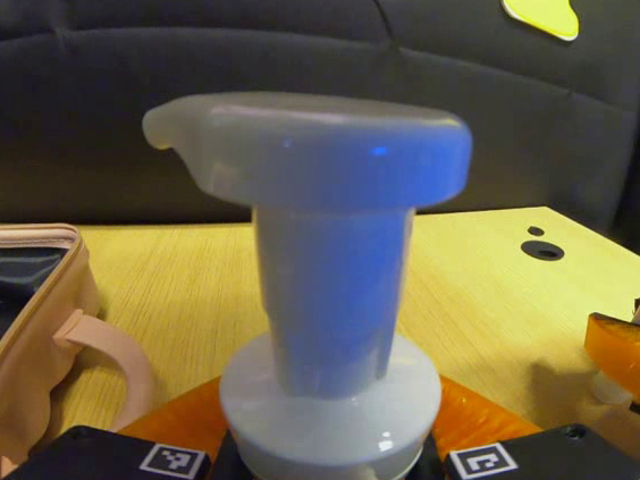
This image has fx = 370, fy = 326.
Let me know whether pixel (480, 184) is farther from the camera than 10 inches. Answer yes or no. yes
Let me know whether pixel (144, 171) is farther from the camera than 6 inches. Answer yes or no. yes
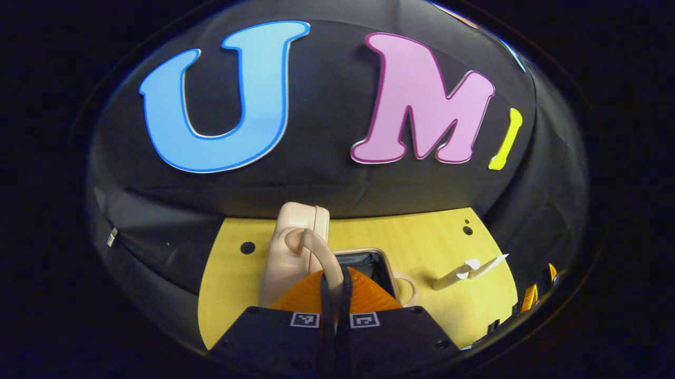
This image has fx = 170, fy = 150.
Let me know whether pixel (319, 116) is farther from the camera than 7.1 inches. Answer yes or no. yes
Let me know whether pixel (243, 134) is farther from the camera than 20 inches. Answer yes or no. no
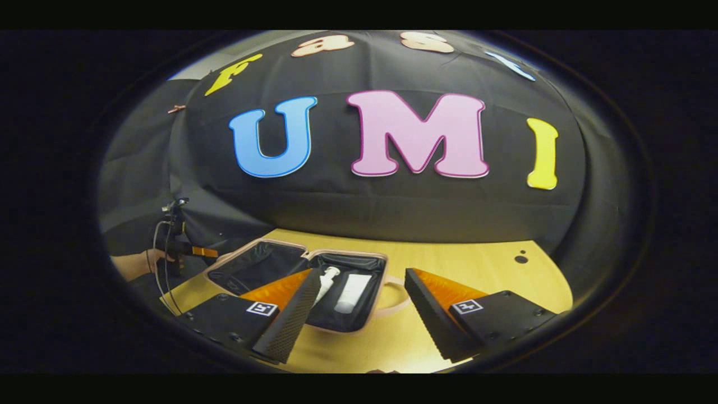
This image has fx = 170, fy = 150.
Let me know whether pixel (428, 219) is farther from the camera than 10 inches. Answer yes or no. yes
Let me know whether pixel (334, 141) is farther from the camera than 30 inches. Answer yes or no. no
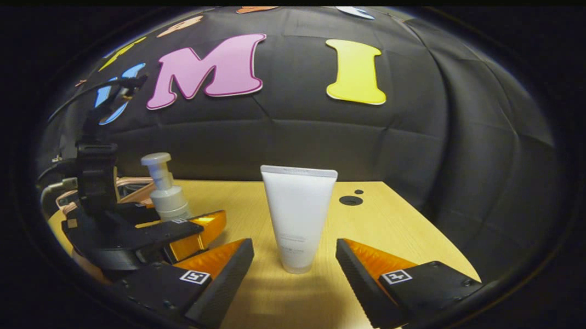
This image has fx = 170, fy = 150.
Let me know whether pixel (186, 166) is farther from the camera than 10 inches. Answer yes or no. yes
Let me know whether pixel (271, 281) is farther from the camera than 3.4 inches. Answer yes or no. yes
